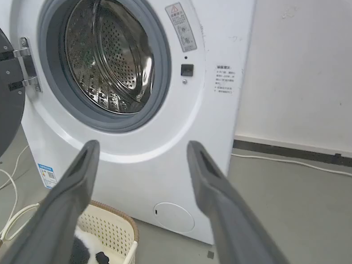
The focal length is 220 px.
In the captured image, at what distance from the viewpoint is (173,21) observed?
1.264 feet

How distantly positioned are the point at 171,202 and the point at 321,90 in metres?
0.69

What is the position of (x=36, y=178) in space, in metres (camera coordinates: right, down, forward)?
(-0.579, 0.194, 0.834)

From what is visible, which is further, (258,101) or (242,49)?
(258,101)

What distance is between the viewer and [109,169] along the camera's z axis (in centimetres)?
58.0

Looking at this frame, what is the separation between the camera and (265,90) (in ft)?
3.01

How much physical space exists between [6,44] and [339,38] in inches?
38.27

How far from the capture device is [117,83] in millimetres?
846

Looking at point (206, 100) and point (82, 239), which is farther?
point (82, 239)

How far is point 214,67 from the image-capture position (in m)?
0.38

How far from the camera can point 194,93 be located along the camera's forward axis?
434mm

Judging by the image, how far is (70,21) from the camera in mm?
512

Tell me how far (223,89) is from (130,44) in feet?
1.67

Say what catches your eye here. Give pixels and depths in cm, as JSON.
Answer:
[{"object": "wall", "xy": [333, 64], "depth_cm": 82.1}, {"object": "washing machine", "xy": [138, 163], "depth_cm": 53.7}, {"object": "bare steel drum", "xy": [108, 55], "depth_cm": 78.5}]

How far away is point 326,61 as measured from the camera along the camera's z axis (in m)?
0.82

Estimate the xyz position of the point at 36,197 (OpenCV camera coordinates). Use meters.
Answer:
(-0.514, 0.245, 0.735)

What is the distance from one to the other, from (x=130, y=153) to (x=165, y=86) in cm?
20.3

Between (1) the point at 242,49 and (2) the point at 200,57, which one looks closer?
(1) the point at 242,49
